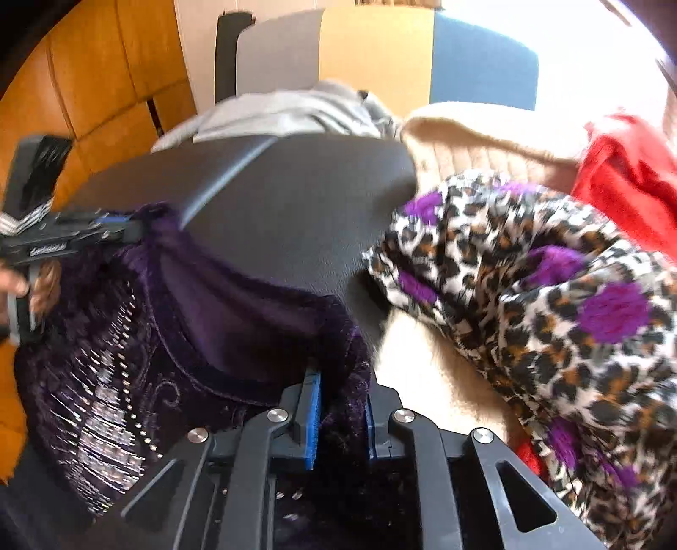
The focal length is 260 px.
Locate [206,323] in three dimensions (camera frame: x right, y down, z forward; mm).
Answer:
(-90, 18, 161)

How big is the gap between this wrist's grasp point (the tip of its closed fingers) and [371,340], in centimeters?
4.6

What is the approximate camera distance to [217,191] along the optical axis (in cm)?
29.8

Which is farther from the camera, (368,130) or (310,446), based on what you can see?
(368,130)

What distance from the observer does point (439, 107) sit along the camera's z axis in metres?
0.223

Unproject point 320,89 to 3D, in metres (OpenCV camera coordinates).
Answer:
(-0.060, -0.666, 0.636)

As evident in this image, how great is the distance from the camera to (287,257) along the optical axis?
218mm

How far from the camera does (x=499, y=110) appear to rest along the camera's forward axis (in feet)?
0.631

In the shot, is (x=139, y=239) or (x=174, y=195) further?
(x=174, y=195)

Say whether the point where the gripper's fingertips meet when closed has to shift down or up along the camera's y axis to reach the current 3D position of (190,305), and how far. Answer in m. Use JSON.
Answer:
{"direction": "up", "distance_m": 0.031}

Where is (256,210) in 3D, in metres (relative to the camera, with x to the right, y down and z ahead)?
(-0.090, -0.094, 0.262)

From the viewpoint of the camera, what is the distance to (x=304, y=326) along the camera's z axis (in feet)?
0.453

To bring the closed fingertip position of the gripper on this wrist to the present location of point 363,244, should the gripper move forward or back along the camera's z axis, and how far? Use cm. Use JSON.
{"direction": "forward", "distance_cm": 9.1}

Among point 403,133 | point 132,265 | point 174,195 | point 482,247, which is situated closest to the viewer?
point 482,247

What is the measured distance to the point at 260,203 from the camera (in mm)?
269

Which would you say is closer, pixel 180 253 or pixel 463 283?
pixel 463 283

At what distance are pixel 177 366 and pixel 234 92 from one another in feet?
3.916

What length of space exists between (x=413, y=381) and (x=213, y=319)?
0.442 feet

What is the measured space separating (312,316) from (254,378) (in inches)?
2.09

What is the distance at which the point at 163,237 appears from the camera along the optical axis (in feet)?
0.600

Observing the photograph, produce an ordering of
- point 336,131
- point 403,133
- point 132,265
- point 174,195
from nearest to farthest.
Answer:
point 132,265 → point 403,133 → point 174,195 → point 336,131

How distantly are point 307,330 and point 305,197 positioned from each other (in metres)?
0.184

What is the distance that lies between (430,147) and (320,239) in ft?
0.521

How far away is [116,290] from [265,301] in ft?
0.513

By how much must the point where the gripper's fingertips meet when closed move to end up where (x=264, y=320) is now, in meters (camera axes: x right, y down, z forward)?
(-0.046, -0.023, 0.022)

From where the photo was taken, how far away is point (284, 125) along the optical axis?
0.578 meters

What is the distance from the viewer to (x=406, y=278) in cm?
16.6
